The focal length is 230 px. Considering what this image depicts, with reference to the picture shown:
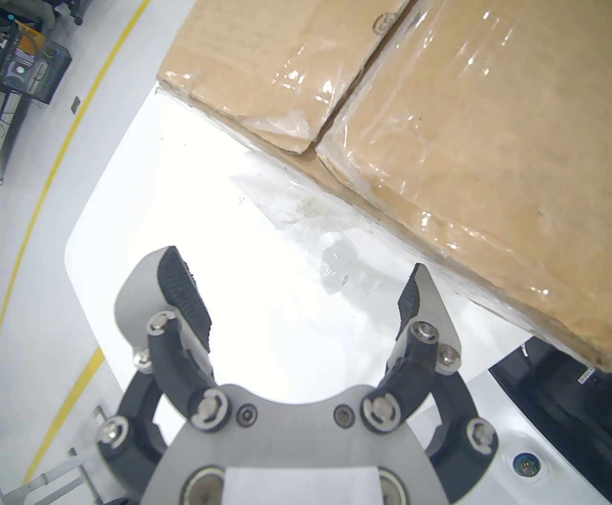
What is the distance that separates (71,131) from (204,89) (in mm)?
2325

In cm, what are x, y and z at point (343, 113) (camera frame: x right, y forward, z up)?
(1.7, 8.3, 5.2)

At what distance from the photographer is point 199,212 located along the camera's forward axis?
1.058 feet

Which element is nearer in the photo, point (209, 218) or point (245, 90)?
point (245, 90)

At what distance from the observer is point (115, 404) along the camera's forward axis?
1300 mm

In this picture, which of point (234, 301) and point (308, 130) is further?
point (234, 301)

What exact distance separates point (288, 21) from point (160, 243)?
0.343 metres

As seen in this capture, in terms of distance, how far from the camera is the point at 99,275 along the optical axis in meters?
0.413

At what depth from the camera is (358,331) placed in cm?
24.1

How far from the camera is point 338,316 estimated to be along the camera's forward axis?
24.9cm

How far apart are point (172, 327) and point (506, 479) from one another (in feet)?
2.255

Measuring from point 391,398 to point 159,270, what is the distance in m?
0.095

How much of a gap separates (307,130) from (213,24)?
8.8cm

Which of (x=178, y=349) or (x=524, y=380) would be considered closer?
(x=178, y=349)

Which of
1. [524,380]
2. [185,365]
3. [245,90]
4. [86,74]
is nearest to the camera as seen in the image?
[185,365]

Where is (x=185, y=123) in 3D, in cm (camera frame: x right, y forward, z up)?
(-16.9, 33.6, 19.8)

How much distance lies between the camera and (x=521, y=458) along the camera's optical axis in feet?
1.202

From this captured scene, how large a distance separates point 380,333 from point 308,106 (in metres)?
0.217

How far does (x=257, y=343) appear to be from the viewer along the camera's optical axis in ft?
0.935

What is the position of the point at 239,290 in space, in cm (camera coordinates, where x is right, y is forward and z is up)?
(-7.4, 29.6, -4.7)

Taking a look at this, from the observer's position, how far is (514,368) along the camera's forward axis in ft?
1.467

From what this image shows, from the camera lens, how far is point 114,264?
0.394 metres

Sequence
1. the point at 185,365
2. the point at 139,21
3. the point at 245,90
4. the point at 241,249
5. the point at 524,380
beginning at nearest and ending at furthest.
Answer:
1. the point at 185,365
2. the point at 245,90
3. the point at 241,249
4. the point at 524,380
5. the point at 139,21
